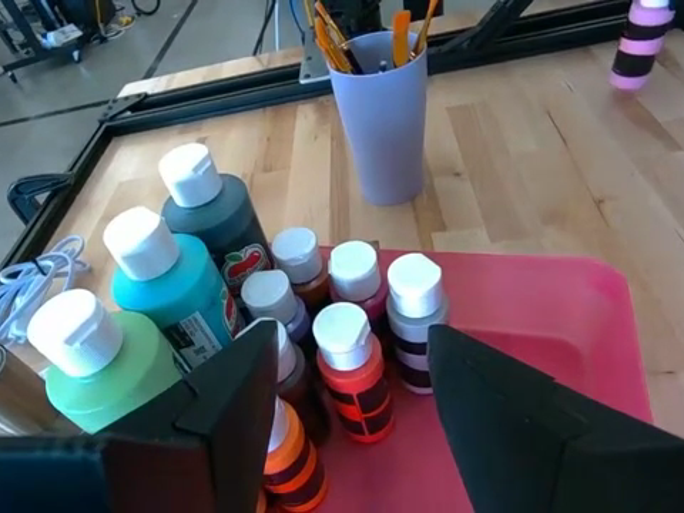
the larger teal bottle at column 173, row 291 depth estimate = 0.20 meters
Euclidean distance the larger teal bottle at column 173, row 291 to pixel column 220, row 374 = 0.14 meters
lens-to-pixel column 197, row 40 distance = 3.44 meters
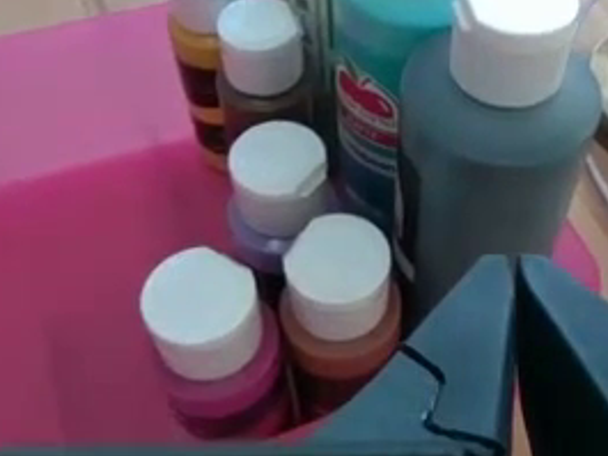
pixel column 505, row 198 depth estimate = 0.17 meters
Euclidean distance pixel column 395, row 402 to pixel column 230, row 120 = 0.21 meters
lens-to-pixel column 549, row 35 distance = 0.15 meters
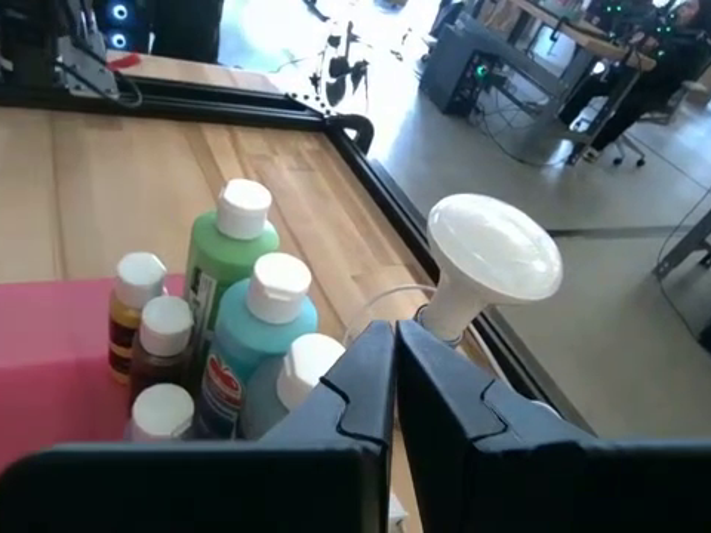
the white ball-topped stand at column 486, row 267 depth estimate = 0.29 meters
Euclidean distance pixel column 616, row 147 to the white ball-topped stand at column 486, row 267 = 4.51 meters
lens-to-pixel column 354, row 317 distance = 0.45 meters
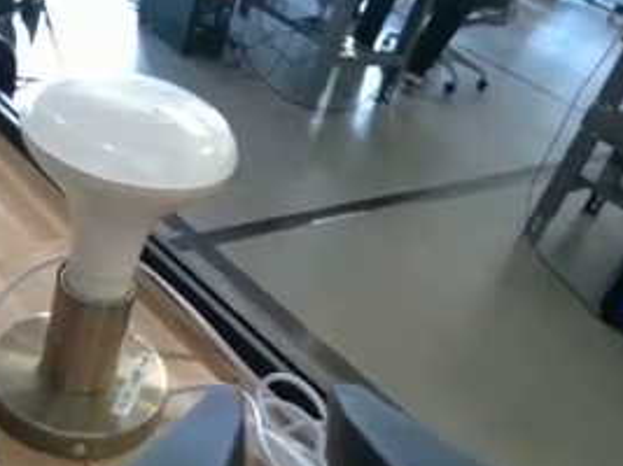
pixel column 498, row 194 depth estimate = 3.39 meters
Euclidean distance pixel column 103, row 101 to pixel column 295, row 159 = 2.73 meters
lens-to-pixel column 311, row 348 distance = 2.01 meters
